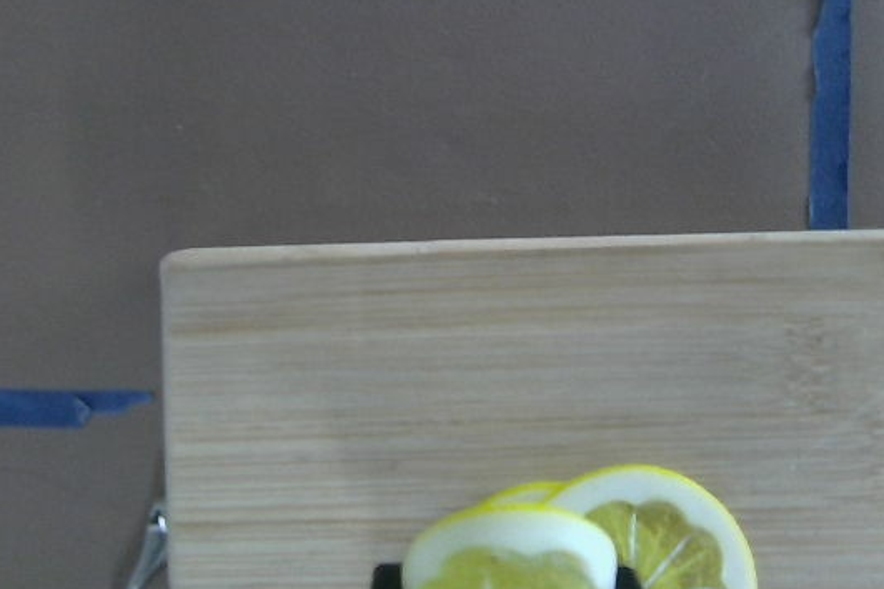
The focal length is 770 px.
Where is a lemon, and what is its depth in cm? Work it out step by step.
Position in the image: (488, 548)
Edges: (410, 549), (613, 549)
Apparent size = 613 - 410 = 203 px
Real size ≈ 3.4 cm
Distance from the camera = focal length · real size / apparent size = 770 · 3.4 / 203 = 12.9 cm
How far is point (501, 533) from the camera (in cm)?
12.4
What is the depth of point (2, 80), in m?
0.21
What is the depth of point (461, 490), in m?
0.19
